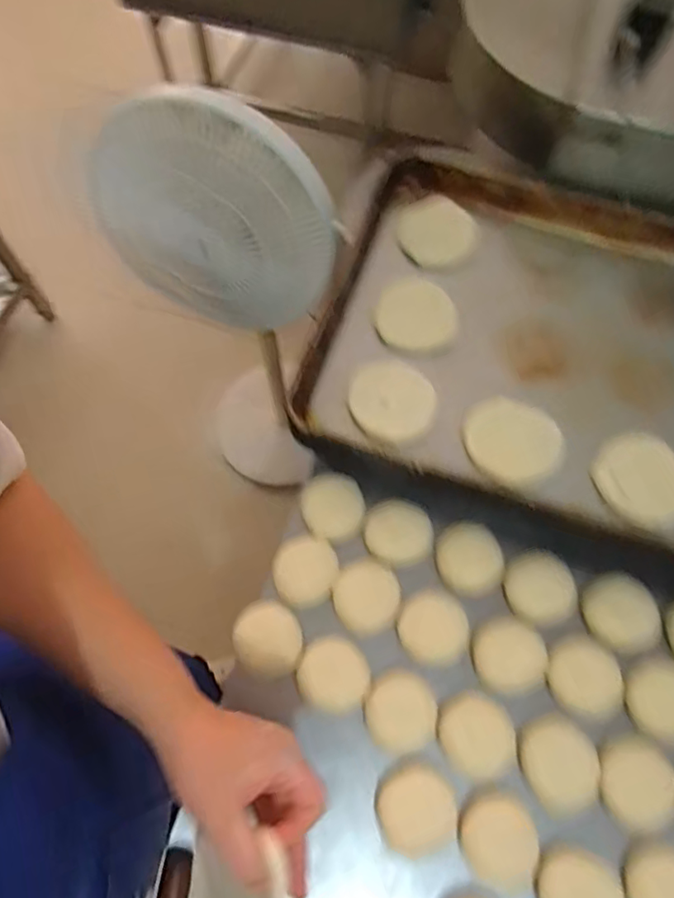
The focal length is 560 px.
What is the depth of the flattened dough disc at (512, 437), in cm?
59.0
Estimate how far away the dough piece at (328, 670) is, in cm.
52.5
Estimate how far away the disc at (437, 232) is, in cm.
68.2
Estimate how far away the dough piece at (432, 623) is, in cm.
54.9
